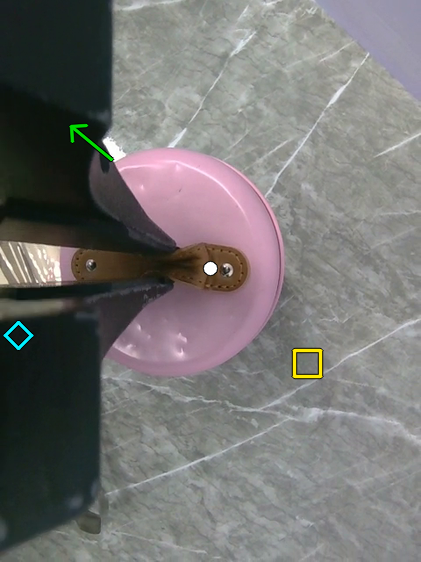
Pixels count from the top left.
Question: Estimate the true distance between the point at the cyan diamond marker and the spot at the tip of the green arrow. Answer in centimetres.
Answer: 2.2

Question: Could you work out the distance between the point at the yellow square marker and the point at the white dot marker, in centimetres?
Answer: 21.4

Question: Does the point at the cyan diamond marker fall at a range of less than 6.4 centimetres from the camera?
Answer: yes

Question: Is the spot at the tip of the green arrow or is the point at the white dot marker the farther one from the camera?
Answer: point at the white dot marker

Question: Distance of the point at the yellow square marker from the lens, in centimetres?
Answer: 31.9

